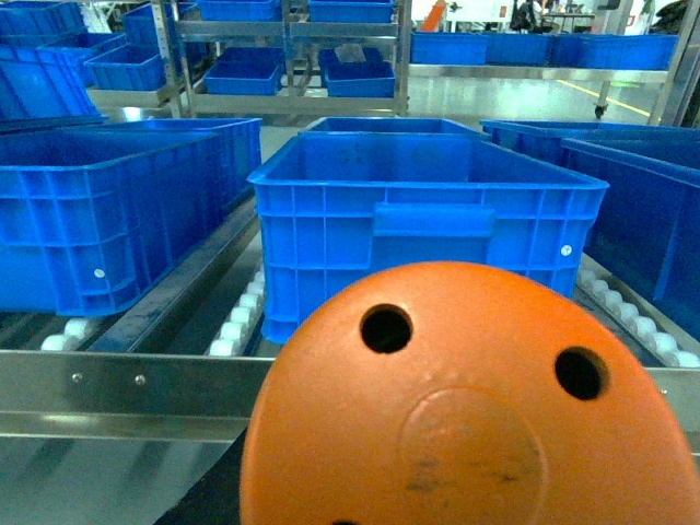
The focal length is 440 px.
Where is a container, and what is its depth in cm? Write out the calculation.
Pixel: (356, 205)
Edge pixels: (263, 240), (597, 209)
Size in pixels = sqrt((597 - 263)^2 + (240 - 209)^2) = 335 px
Actual size ≈ 29.7 cm
Distance = focal length * actual size / size in pixels = 440 * 29.7 / 335 = 39.0 cm
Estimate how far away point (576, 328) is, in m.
0.08
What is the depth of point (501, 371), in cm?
7.1
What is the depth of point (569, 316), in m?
0.08
